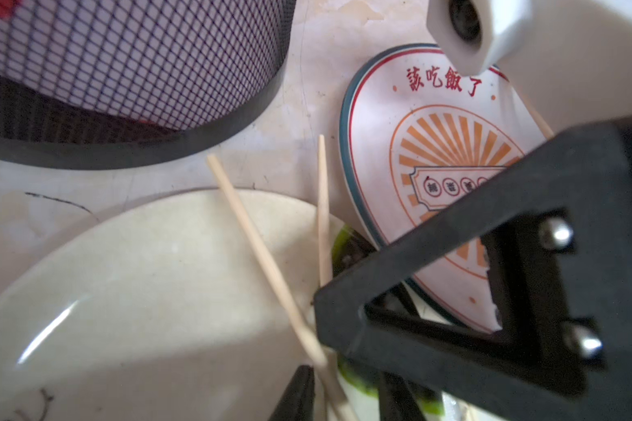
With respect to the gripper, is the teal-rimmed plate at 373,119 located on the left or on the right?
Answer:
right
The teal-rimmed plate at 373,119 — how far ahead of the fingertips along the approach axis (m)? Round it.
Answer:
0.11 m
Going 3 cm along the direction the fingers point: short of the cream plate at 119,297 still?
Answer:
no
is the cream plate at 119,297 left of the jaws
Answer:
yes
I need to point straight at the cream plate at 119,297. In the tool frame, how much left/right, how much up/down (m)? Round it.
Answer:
left: 0.08 m; up: 0.02 m
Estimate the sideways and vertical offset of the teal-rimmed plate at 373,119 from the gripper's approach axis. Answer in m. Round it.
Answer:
right: 0.02 m; up: 0.06 m
